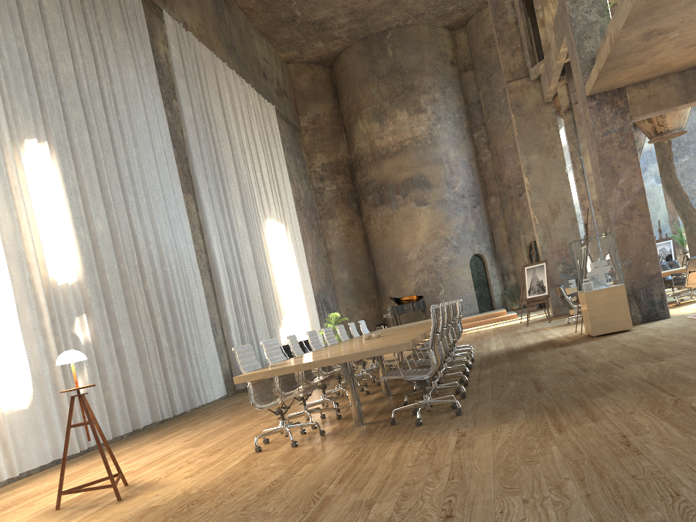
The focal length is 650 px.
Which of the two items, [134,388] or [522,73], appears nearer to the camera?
[134,388]

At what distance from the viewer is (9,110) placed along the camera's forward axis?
8901mm

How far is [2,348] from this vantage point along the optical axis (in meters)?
7.61

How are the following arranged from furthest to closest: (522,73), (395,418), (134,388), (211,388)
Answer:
(522,73) → (211,388) → (134,388) → (395,418)

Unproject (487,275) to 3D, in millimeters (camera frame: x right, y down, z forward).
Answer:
(5481, 590, 25441)

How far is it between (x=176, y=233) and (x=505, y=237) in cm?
1649

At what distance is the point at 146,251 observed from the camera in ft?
38.1

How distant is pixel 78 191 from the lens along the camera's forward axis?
9.95 metres

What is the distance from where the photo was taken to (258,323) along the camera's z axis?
1610 centimetres

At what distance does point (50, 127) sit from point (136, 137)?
2.54 metres

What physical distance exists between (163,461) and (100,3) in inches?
360

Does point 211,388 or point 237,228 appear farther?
point 237,228

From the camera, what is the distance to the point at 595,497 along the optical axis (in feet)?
9.35

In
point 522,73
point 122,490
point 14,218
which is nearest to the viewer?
point 122,490

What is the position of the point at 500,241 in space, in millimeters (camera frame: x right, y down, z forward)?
(6123, -742, 26270)

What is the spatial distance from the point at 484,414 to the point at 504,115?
2148cm

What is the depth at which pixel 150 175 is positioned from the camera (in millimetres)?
12454

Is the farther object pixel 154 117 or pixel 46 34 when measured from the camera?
pixel 154 117

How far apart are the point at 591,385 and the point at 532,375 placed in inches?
57.9

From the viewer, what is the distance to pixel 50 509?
5.25 meters

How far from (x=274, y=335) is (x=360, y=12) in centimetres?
1285

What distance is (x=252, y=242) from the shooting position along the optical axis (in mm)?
17045

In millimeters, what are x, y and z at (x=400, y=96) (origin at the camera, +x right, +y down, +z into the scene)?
(1985, -6160, 25423)
